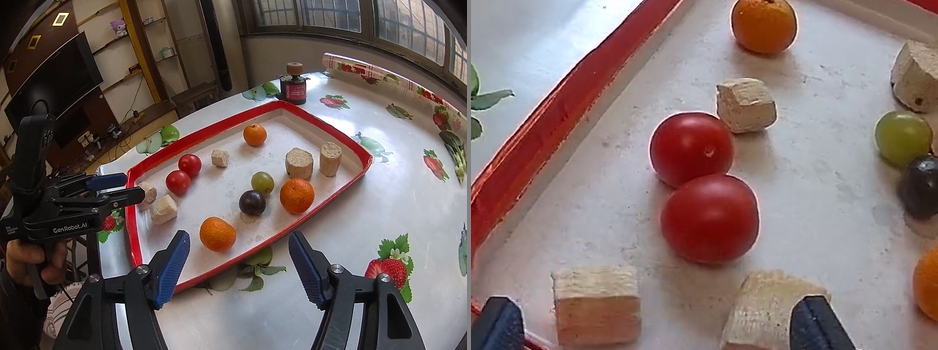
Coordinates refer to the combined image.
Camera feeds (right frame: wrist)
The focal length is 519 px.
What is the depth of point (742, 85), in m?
0.217
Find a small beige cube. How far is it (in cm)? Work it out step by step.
Position in the image: (747, 106)
Edges: (716, 109), (775, 103)
Apparent size = √((775 - 716)² + (109 - 103)²) = 59 px
True size ≈ 2.6 cm
Depth = focal length × true size / apparent size = 519 × 2.6 / 59 = 22.9 cm
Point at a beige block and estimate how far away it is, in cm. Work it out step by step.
Position in the image: (595, 305)
Edges: (554, 308), (641, 304)
Apparent size = √((641 - 554)² + (308 - 304)²) = 87 px
True size ≈ 2.7 cm
Depth = focal length × true size / apparent size = 519 × 2.7 / 87 = 16.1 cm
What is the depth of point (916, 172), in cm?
19.9
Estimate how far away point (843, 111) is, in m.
0.246
